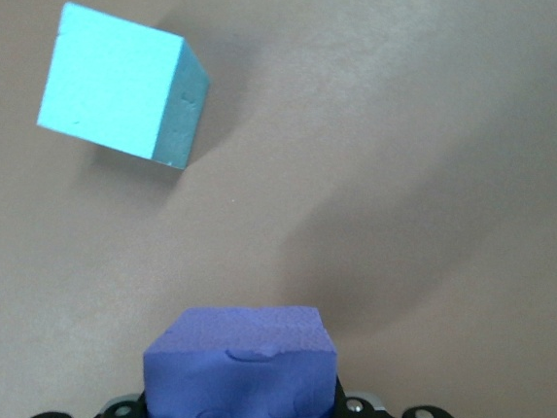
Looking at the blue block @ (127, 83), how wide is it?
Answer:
Around 8.0 cm, I'd say.
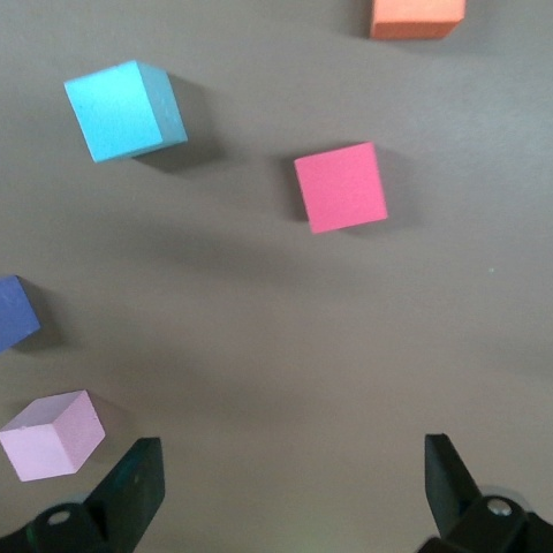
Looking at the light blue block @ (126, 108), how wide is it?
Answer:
Around 7.6 cm, I'd say.
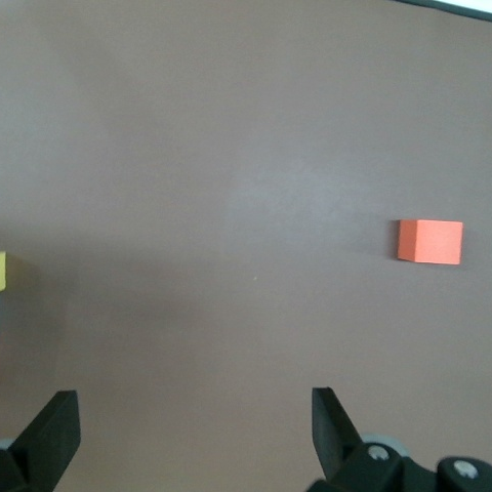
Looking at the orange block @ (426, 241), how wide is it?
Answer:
Around 5.8 cm, I'd say.
